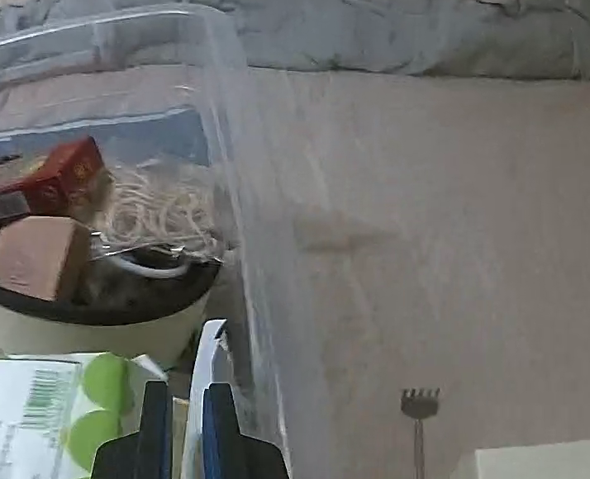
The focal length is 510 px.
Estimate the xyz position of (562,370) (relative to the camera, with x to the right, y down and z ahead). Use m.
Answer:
(0.238, 0.106, 0.391)

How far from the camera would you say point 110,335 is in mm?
230

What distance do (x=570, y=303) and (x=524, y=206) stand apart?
12.5 cm

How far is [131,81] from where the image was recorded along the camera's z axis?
61.6 centimetres

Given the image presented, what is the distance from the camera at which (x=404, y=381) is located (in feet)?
1.241

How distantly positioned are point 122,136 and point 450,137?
377 mm

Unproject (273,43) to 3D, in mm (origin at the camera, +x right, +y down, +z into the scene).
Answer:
(-21, -263, 652)

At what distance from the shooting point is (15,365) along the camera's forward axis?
0.540ft

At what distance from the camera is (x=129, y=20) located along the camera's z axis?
0.973 feet

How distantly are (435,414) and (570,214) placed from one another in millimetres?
300

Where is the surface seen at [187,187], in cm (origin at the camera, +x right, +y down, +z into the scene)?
(-7.2, -3.5, 33.9)

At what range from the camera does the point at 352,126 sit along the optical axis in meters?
0.580

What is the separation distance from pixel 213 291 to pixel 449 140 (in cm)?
38.8

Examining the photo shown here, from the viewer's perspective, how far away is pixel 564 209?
519 mm

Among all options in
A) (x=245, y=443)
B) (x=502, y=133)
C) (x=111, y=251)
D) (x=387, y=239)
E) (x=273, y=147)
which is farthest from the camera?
(x=502, y=133)

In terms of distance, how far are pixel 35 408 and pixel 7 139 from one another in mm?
454

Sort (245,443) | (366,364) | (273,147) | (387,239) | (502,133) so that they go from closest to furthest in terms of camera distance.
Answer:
(245,443) → (366,364) → (387,239) → (273,147) → (502,133)

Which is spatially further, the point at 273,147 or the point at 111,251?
the point at 273,147

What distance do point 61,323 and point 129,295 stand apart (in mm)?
65

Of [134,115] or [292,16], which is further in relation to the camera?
[292,16]

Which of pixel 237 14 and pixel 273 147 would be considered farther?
pixel 237 14

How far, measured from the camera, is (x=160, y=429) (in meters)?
0.092

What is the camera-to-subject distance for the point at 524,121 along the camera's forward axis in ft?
2.043
